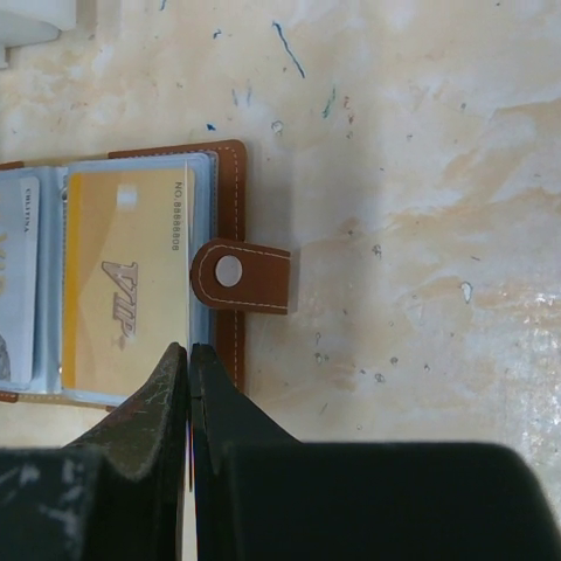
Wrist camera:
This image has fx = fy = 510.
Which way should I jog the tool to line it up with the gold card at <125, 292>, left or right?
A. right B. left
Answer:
B. left
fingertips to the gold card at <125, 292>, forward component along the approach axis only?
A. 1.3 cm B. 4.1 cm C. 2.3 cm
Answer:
B. 4.1 cm
